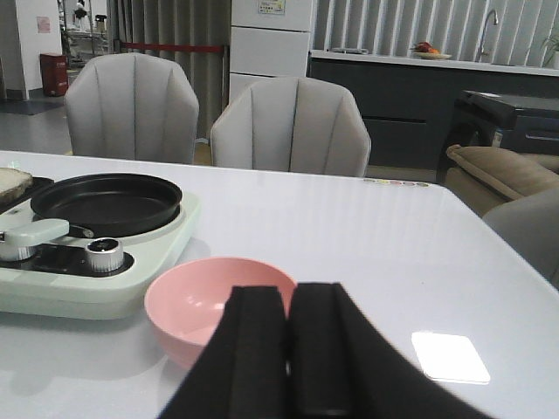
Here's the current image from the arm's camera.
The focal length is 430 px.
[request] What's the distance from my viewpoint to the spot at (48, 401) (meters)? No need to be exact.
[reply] 0.33 meters.
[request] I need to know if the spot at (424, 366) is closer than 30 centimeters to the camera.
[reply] No.
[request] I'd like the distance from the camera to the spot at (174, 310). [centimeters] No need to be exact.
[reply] 39 centimeters.
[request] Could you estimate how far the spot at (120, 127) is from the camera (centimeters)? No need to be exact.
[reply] 172 centimeters.
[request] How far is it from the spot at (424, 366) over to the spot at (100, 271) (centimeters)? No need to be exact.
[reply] 30 centimeters.
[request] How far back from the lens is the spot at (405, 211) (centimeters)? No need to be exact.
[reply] 76 centimeters.
